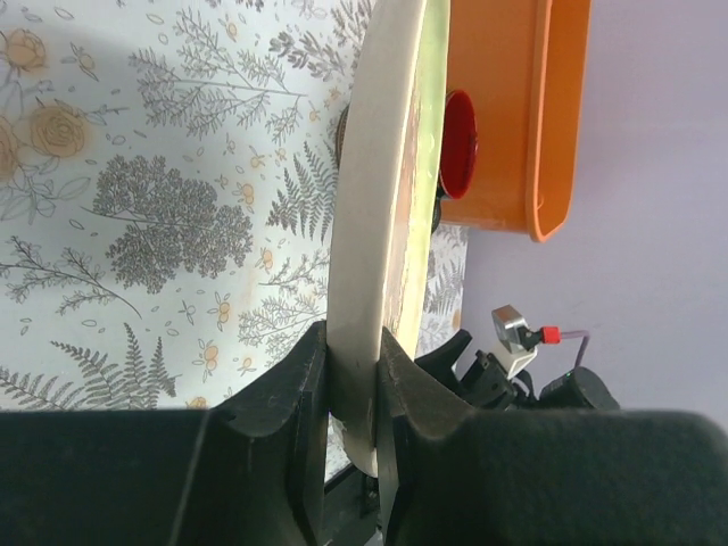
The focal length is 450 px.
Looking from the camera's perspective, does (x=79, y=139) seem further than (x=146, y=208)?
No

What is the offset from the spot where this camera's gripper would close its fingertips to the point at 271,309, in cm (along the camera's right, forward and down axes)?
(-7.4, 25.1, 1.1)

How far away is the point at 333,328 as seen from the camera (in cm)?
11.7

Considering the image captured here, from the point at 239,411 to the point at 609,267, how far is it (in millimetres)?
791

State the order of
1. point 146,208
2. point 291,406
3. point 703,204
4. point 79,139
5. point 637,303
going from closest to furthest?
1. point 291,406
2. point 79,139
3. point 146,208
4. point 703,204
5. point 637,303

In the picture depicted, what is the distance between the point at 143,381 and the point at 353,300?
0.247m

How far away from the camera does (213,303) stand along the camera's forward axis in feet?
1.129

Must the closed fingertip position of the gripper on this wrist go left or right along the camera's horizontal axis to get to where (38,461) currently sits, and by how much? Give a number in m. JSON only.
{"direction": "left", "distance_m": 0.021}

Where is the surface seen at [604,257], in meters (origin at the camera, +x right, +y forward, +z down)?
(0.413, 0.733, -0.032)

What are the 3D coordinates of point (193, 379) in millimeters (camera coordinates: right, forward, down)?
(-122, 337, 77)

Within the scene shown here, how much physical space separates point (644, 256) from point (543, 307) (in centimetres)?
17.8

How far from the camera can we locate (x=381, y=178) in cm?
10.4

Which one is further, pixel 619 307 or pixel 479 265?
pixel 479 265

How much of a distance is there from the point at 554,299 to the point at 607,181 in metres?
0.214

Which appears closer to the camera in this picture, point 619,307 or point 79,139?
point 79,139

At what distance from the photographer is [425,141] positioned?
235 mm

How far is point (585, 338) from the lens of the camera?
75.5 cm

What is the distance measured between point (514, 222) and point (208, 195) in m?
0.352

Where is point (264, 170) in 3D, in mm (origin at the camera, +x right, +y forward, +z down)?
(-75, 371, -89)

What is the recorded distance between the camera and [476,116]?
502mm

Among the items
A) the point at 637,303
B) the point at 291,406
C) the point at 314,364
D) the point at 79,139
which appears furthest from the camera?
the point at 637,303

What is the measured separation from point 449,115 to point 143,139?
287mm

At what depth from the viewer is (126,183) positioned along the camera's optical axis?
27.5 cm

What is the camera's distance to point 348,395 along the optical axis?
121 millimetres

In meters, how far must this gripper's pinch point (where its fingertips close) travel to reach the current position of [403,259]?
0.098

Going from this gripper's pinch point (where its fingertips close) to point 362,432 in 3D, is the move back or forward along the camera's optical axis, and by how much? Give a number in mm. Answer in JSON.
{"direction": "back", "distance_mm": 24}

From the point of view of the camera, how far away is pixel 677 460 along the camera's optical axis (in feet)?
0.103
